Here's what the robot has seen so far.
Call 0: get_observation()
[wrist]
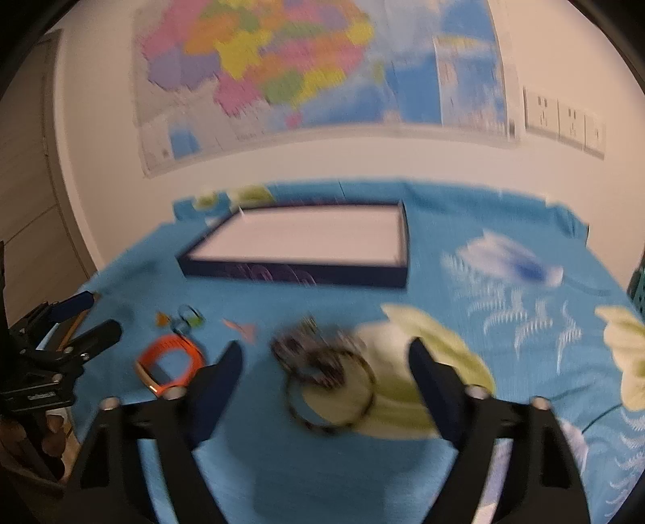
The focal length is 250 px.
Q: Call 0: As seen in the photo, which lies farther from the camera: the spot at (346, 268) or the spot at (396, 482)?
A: the spot at (346, 268)
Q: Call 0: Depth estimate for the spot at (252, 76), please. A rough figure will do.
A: about 14 in
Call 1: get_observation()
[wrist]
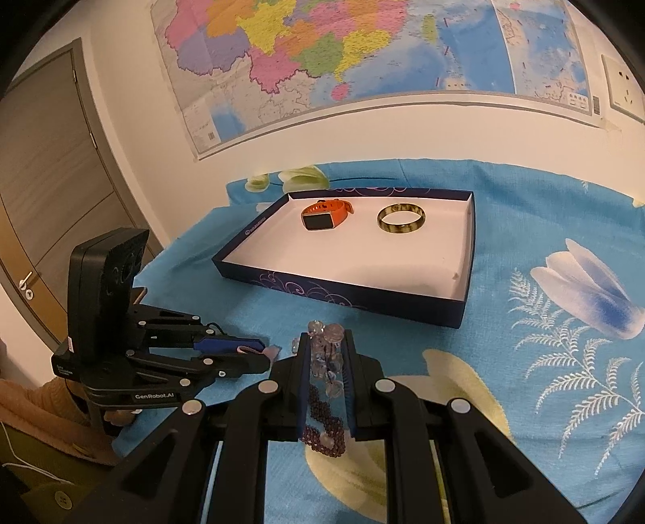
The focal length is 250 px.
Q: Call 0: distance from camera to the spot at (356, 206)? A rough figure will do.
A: about 15 in
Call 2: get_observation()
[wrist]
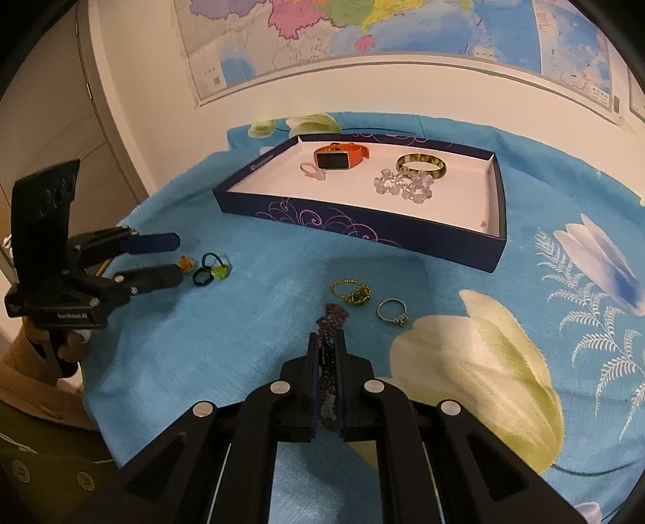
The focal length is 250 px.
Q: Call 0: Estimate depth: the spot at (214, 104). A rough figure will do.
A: about 16 in
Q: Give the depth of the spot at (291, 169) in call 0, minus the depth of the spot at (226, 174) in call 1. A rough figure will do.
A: -5 in
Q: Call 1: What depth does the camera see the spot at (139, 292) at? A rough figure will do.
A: about 14 in
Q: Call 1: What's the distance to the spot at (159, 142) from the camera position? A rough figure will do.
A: about 26 in
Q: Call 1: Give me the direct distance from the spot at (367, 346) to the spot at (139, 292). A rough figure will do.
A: about 16 in
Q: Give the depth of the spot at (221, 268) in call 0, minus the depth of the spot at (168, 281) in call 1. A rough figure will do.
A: -3 in
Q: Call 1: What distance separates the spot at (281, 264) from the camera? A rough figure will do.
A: about 12 in
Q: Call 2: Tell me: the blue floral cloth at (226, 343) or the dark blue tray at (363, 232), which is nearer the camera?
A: the blue floral cloth
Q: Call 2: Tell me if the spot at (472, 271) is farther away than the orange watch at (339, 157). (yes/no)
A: no
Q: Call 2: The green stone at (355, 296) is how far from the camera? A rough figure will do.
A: about 6 in
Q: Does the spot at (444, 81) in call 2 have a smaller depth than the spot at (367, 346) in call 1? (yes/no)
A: no
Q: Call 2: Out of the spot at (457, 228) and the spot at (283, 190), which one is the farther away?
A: the spot at (283, 190)
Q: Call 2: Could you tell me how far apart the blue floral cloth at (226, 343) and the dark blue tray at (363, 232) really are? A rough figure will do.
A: about 5 in
